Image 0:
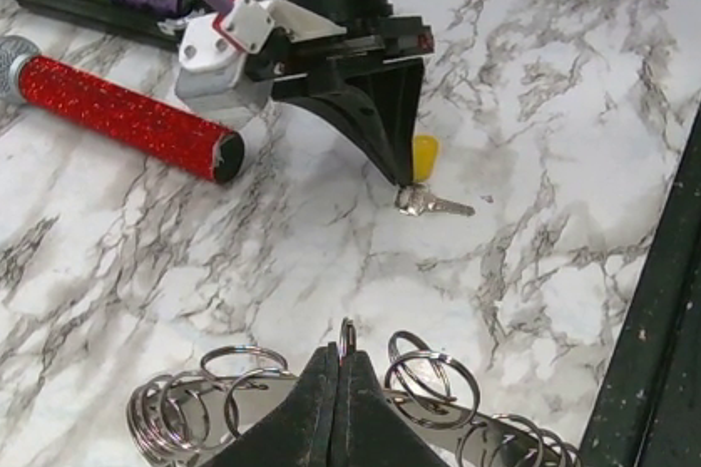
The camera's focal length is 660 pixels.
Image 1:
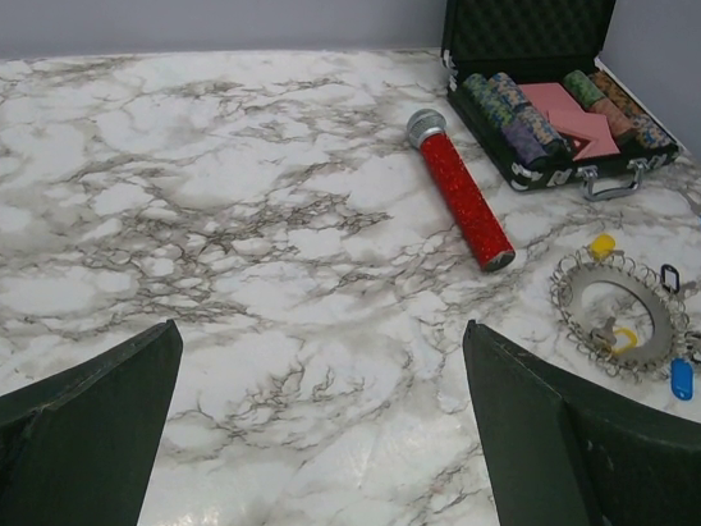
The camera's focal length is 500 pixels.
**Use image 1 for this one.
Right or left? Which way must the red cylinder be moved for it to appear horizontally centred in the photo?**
Left.

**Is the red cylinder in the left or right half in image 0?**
Left.

